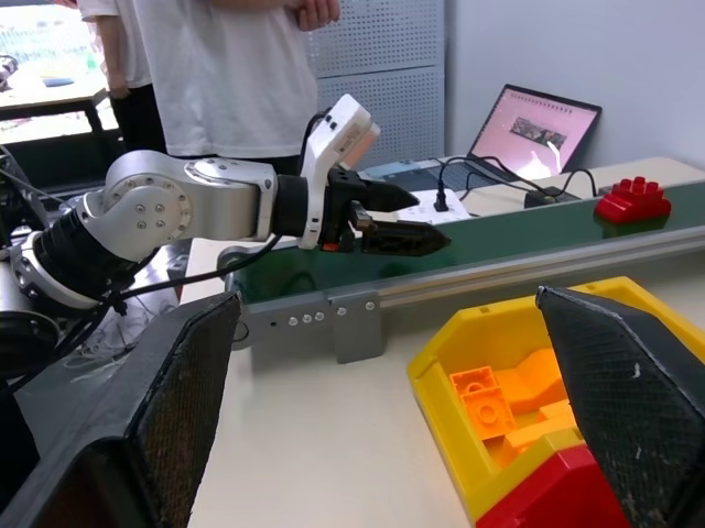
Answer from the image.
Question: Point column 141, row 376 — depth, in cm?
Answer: The range from the camera to point column 141, row 376 is 6.4 centimeters.

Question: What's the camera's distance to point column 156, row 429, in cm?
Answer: Point column 156, row 429 appears at a camera distance of 6.1 centimeters.

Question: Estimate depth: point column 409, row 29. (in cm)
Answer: The picture puts point column 409, row 29 at a depth of 130.7 centimeters.

